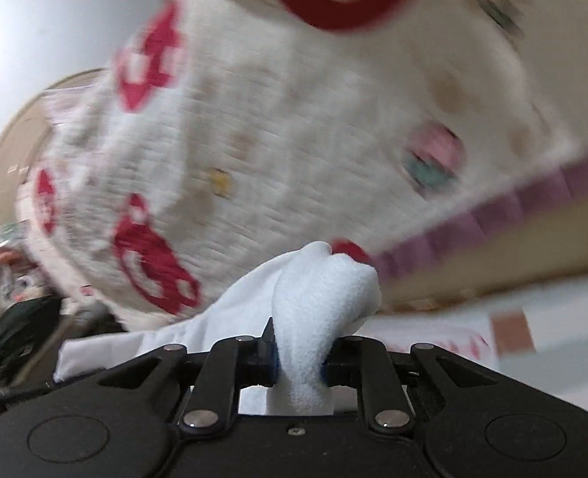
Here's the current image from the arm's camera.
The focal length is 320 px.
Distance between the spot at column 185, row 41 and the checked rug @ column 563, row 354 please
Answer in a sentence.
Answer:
A straight line from the spot at column 185, row 41 to the checked rug @ column 563, row 354 would be 61.7 centimeters long.
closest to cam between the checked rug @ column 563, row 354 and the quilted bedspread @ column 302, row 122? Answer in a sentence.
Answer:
Of the checked rug @ column 563, row 354 and the quilted bedspread @ column 302, row 122, the one in front from the camera's view is the checked rug.
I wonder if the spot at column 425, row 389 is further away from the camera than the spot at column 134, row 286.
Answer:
no
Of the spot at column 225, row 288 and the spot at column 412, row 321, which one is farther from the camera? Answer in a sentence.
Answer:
Of the spot at column 412, row 321 and the spot at column 225, row 288, the more distant from the viewpoint is the spot at column 225, row 288.
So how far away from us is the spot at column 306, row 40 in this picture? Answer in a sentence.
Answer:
The spot at column 306, row 40 lies at roughly 32.0 centimeters from the camera.
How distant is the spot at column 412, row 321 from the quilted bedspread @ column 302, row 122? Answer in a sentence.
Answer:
From the quilted bedspread @ column 302, row 122 to the spot at column 412, row 321 it is 28.9 centimeters.
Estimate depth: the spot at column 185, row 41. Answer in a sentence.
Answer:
From where the picture was taken, the spot at column 185, row 41 is about 38.6 centimeters away.
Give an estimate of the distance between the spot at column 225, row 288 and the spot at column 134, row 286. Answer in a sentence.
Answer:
Measured in 3D, the distance from the spot at column 225, row 288 to the spot at column 134, row 286 is 26.1 centimeters.
